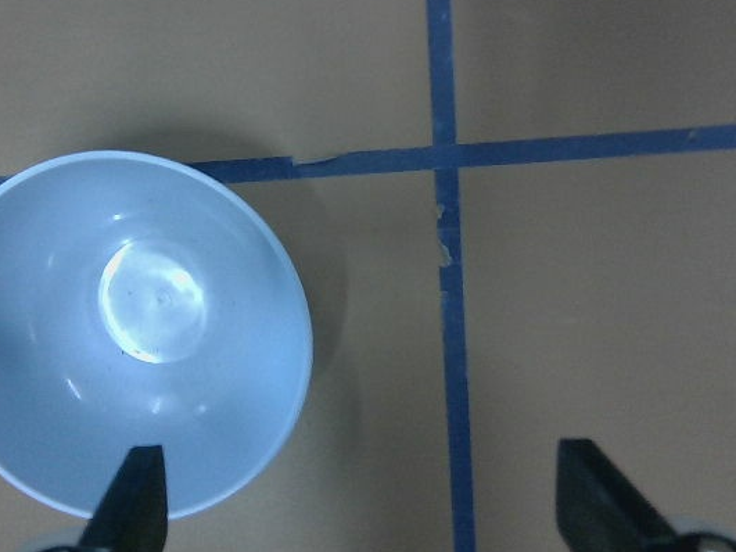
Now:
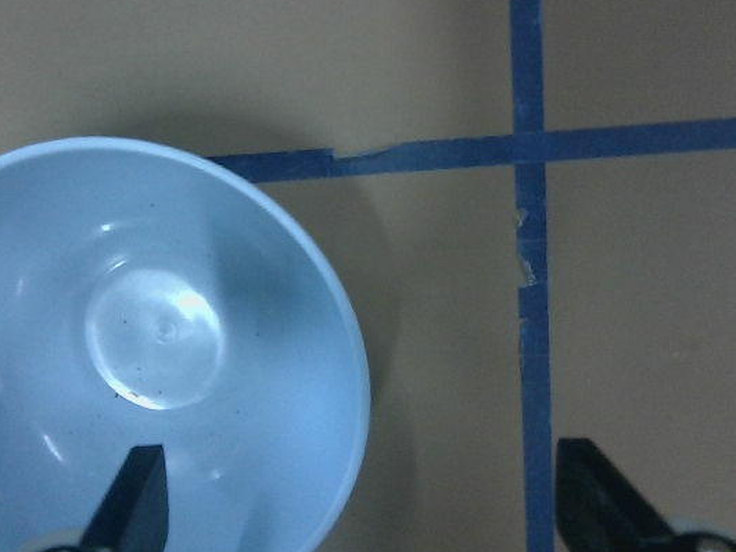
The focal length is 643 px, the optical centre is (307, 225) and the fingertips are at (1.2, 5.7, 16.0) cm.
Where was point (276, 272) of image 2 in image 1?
[247, 254]
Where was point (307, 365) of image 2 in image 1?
[270, 326]
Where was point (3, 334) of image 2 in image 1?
[36, 303]
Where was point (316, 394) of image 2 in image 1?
[278, 348]
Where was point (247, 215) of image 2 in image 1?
[223, 210]
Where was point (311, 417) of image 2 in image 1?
[273, 365]
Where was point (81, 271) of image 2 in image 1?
[95, 252]
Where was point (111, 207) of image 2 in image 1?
[118, 202]
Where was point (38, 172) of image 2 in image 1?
[62, 177]
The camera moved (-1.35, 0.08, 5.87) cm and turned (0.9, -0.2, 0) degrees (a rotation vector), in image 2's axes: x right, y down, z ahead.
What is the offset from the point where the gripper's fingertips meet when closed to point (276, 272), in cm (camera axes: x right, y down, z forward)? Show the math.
Same point in image 1: (247, 254)
Lens distortion: small
With the camera's turn undone = (247, 254) rotated by (-0.9, 0.2, 0) degrees = (249, 264)
Disparity in x = 249 − 276 = -27 px
Pixels from centre = 249 − 307 = -58 px
Depth = (focal length × move right − pixels from centre × move ahead) / disparity = (643 × (-1.35) − (-58) × 5.87) / (-27) = (-868.05 − (-340.46)) / (-27) = -527.59 / (-27) = 19.5 cm
Right of the camera = (x − centre x) × depth / focal length = (276 − 307) × 19.5 / 643 = -0.9 cm
Down from the camera = (y − centre y) × depth / focal length = (272 − 225) × 19.5 / 643 = 1.4 cm
From the fingertips = (right, down, depth) − fingertips = (-0.9, 1.4, 19.5) − (1.2, 5.7, 16.0) = (-2.1, -4.3, 3.5) cm
Between the fingers? no
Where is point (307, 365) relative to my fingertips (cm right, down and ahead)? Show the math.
Same point in image 1: (270, 326)
Lens distortion: small
With the camera's turn undone = (270, 326) rotated by (-0.9, 0.2, 0) degrees = (272, 336)
Disparity in x = 272 − 307 = -35 px
Pixels from centre = 272 − 307 = -35 px
Depth = (focal length × move right − pixels from centre × move ahead) / disparity = (643 × (-1.35) − (-35) × 5.87) / (-35) = (-868.05 − (-205.45)) / (-35) = -662.6 / (-35) = 18.9 cm
Right of the camera = (x − centre x) × depth / focal length = (307 − 307) × 18.9 / 643 = 0.0 cm
Down from the camera = (y − centre y) × depth / focal length = (365 − 225) × 18.9 / 643 = 4.1 cm
From the fingertips = (right, down, depth) − fingertips = (0.0, 4.1, 18.9) − (1.2, 5.7, 16.0) = (-1.2, -1.6, 2.9) cm
Between the fingers? no
